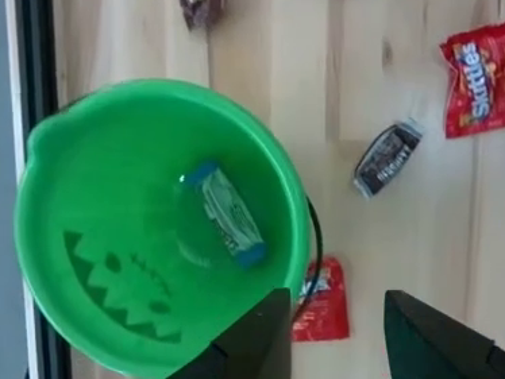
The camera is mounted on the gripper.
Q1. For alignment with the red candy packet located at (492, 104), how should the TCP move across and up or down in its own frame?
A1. Right: 13.6 centimetres, up: 3.4 centimetres

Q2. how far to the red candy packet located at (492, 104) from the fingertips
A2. About 28.6 centimetres

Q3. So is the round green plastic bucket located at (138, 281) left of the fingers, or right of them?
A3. Left

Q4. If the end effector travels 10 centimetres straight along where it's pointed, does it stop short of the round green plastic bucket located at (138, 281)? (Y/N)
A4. Y

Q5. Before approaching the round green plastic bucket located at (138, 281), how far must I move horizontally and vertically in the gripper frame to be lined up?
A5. Left: 13.0 centimetres, down: 8.8 centimetres

